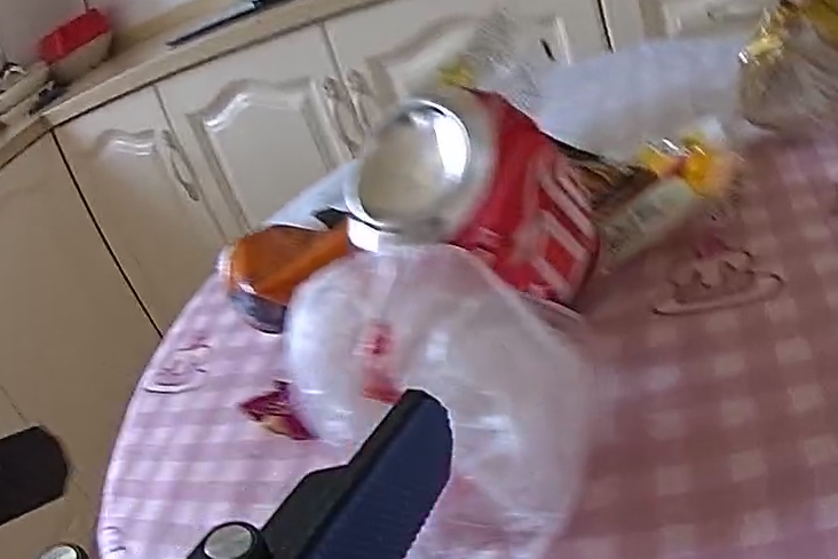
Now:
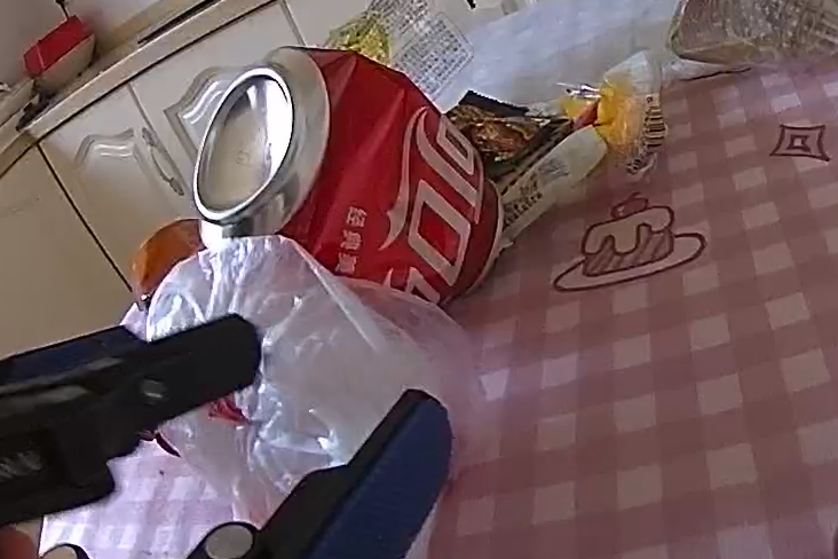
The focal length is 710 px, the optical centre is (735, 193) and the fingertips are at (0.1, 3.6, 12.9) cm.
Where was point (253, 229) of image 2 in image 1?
[420, 237]
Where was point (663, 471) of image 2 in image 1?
[763, 454]
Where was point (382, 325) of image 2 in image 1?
[546, 328]
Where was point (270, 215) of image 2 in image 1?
[438, 226]
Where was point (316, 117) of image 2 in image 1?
[484, 147]
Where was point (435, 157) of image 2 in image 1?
[557, 192]
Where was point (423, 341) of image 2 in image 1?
[571, 344]
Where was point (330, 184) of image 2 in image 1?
[487, 205]
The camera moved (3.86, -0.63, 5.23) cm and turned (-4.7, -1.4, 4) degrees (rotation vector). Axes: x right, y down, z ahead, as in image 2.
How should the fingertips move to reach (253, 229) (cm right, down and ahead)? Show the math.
In image 1: (420, 237)
Lens distortion: too large to triangulate
Depth by eye ≈ 16.5 cm
Right of the camera ≈ -13.5 cm
Down from the camera ≈ 1.0 cm
Offset = (right, down, depth) - fingertips = (-13.5, 1.0, 16.5) - (0.1, 3.6, 12.9) = (-13.6, -2.6, 3.6) cm
Between the fingers? no
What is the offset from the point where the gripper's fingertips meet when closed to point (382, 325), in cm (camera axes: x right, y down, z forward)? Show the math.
In image 1: (546, 328)
Lens distortion: too large to triangulate
Depth by eye ≈ 15.8 cm
Right of the camera ≈ -8.7 cm
Down from the camera ≈ 3.3 cm
Offset = (right, down, depth) - fingertips = (-8.7, 3.3, 15.8) - (0.1, 3.6, 12.9) = (-8.8, -0.3, 2.9) cm
Between the fingers? no
